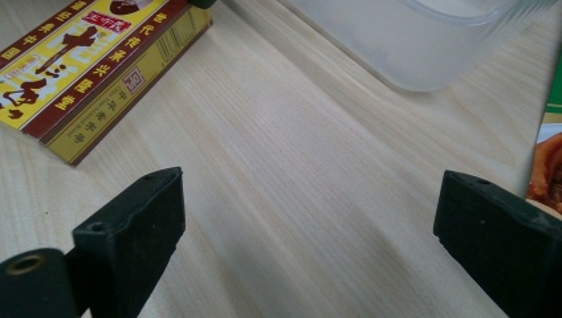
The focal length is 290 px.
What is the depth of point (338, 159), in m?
0.137
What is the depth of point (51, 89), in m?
0.127
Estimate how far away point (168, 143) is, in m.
0.142
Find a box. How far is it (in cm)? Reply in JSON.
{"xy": [82, 66], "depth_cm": 13.4}
